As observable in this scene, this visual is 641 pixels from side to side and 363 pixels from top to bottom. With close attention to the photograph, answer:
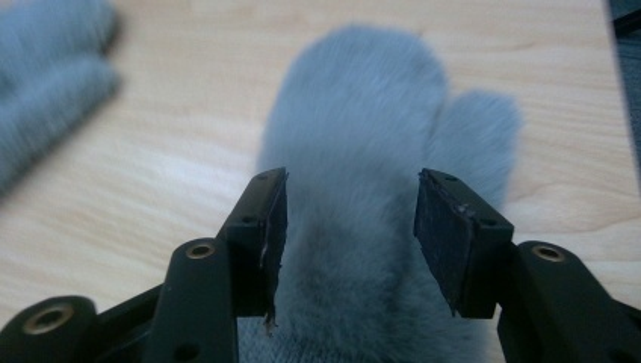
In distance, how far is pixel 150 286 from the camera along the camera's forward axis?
0.141 m

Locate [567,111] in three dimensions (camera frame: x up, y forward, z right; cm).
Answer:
(3.7, 17.1, 13.0)

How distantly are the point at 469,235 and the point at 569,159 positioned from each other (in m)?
0.125

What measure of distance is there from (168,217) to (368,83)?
12.5 centimetres

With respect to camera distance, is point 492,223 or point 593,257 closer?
point 492,223

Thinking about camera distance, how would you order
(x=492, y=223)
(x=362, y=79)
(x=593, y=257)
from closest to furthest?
(x=492, y=223) < (x=593, y=257) < (x=362, y=79)

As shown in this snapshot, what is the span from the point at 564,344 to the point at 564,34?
0.223 m

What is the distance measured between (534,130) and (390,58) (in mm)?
86

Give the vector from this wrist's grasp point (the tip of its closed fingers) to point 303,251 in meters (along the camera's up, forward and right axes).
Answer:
(-0.021, 0.018, -0.015)

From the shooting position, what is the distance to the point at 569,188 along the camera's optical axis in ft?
0.493

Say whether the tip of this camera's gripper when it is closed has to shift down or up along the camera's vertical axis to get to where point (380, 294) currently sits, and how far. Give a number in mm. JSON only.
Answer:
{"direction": "down", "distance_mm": 32}

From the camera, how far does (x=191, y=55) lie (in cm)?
21.3

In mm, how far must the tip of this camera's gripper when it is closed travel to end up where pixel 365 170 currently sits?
46

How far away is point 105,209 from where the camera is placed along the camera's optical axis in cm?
16.1

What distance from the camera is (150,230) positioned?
0.154 metres

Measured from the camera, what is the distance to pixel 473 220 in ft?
0.234

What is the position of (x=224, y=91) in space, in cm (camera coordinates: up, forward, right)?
(5.3, 19.5, -5.7)

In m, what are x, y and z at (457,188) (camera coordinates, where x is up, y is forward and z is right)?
(-0.002, 0.088, 0.037)

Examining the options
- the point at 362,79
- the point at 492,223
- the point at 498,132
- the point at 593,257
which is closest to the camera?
the point at 492,223

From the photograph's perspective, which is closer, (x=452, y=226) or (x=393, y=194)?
(x=452, y=226)

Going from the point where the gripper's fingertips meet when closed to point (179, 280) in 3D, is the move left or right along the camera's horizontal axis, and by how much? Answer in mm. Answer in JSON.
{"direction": "left", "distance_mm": 34}

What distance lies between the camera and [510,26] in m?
0.206

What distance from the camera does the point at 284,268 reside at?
0.127 metres

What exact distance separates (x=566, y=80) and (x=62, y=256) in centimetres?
27.3

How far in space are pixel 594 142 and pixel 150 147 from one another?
22.9 cm

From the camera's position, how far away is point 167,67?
20.9cm
